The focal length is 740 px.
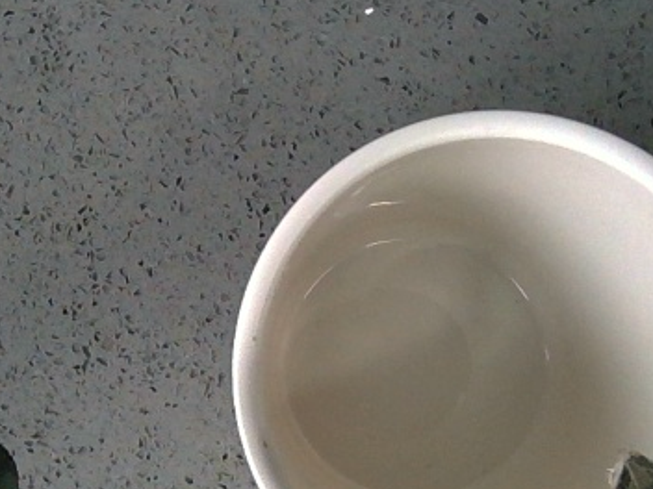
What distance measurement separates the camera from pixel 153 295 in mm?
208

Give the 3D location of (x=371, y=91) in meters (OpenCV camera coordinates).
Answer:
(0.013, -0.044, 0.223)

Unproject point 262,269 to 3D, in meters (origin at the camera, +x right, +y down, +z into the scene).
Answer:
(-0.011, 0.004, 0.127)

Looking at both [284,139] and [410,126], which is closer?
[410,126]

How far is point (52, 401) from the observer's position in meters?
0.201

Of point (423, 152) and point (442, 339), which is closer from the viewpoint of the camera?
point (423, 152)

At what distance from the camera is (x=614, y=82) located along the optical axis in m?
0.229

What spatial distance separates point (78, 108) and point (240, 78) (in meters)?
0.048

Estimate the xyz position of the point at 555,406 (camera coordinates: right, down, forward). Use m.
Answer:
(0.060, 0.043, 0.199)

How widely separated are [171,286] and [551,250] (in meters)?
0.101

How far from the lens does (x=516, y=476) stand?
7.73 inches

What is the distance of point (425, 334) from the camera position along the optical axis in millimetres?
210

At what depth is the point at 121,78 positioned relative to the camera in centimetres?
21.8

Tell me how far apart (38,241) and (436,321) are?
4.58 inches

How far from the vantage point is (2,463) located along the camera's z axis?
0.294 ft

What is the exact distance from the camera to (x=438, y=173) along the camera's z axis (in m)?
0.155

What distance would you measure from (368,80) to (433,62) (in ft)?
0.065

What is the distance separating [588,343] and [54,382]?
142mm

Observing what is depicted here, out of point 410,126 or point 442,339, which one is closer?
point 410,126

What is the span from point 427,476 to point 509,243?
67 millimetres

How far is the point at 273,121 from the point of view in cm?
21.9
